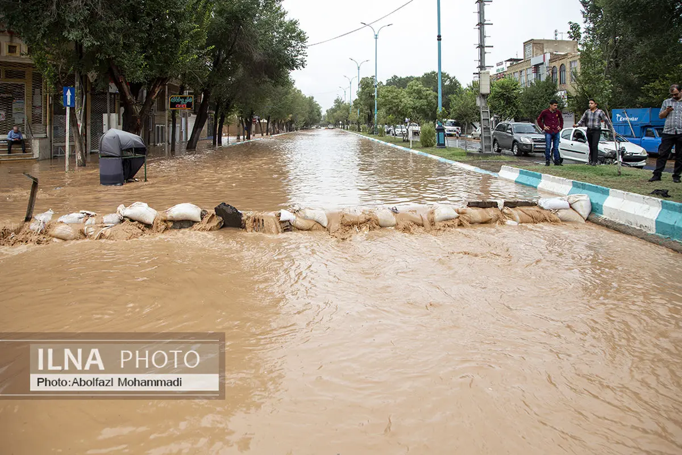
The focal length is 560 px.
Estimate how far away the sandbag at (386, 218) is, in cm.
835.9
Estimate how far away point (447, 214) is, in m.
8.516
